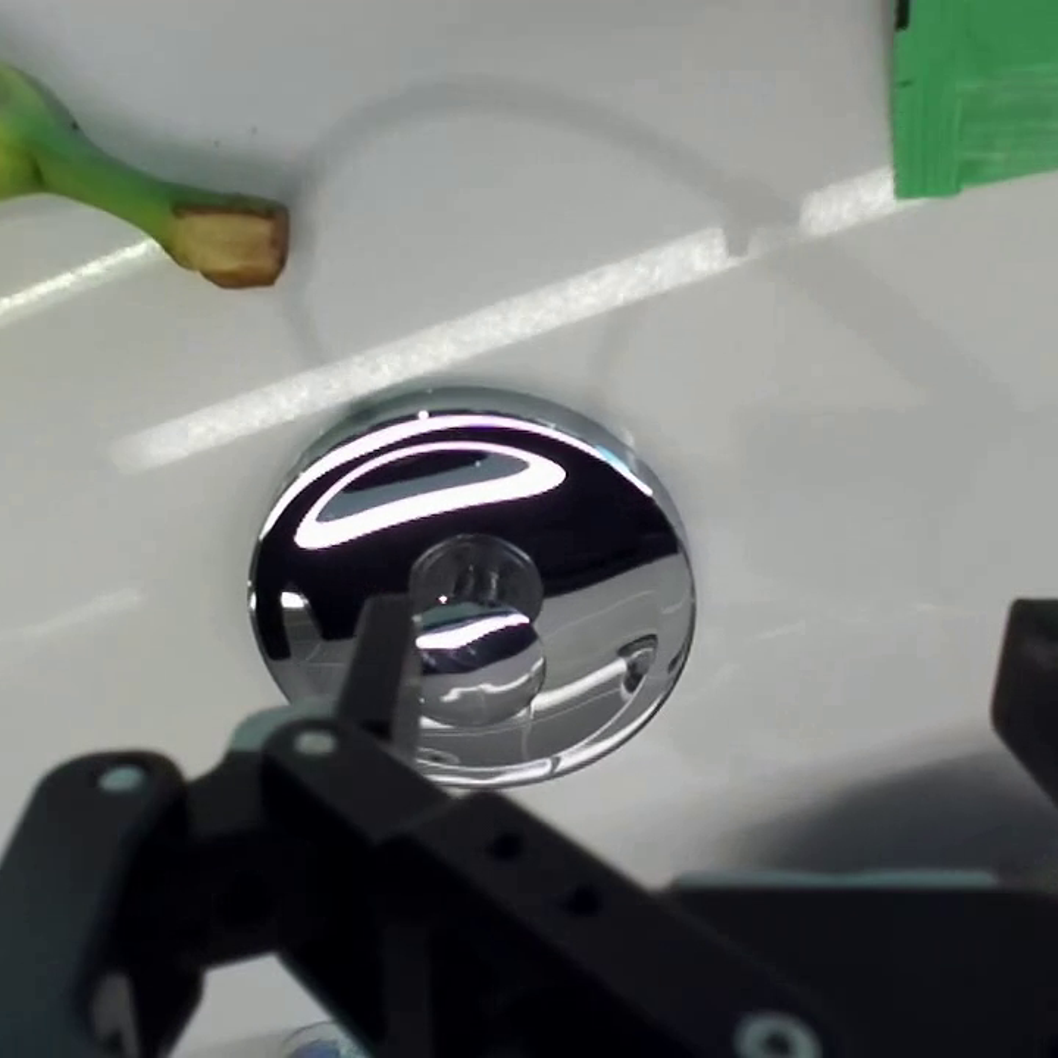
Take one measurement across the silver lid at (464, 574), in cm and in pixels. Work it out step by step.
Real size ≈ 12.4 cm
Endpoints: (292, 479), (670, 687)
Size in pixels = √((670 - 292)² + (687 - 479)²) = 431 px
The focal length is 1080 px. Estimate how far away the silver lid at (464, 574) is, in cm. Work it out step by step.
Depth = focal length · real size / size in pixels = 1080 · 12.4 / 431 = 31.1 cm
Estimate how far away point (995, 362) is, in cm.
28.2
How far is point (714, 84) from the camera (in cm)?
25.3
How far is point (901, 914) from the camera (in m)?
0.092
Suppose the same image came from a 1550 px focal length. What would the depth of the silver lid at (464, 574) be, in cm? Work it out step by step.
Depth = focal length · real size / size in pixels = 1550 · 12.4 / 431 = 44.6 cm
